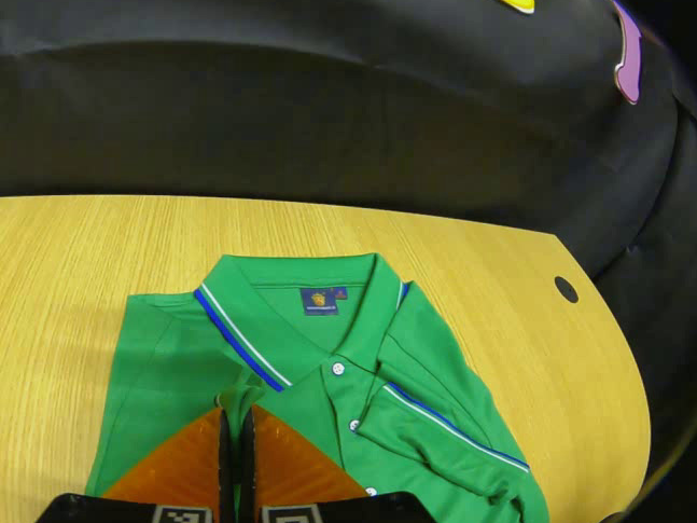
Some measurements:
**Check which of point 88,241 and point 151,360 is farther from the camera.
a) point 88,241 b) point 151,360**
a) point 88,241

**which is nearer, point 163,480 or point 438,362
a) point 438,362 b) point 163,480**
b) point 163,480

**Does the camera see point 475,434 at a greater distance than point 477,107?
a) No b) Yes**
a) No

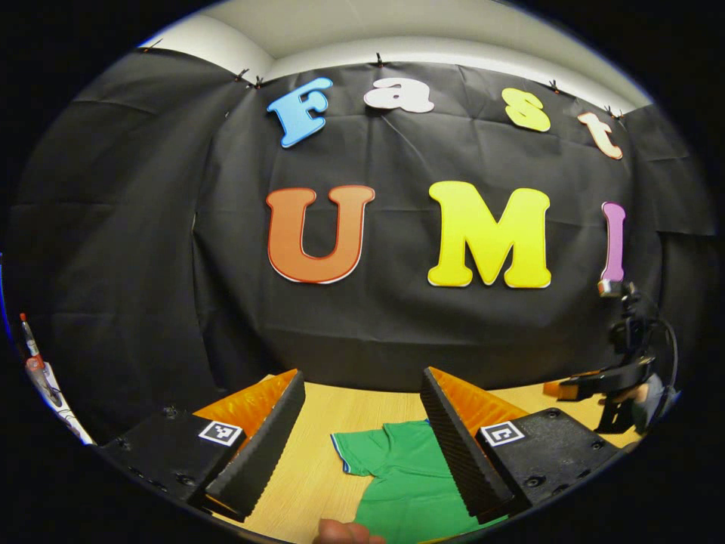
**Check which of point 476,268 and point 266,219 is farther from the camera.
a) point 266,219 b) point 476,268**
a) point 266,219

**which is nearer, point 213,195 or point 552,338
a) point 552,338 b) point 213,195**
a) point 552,338

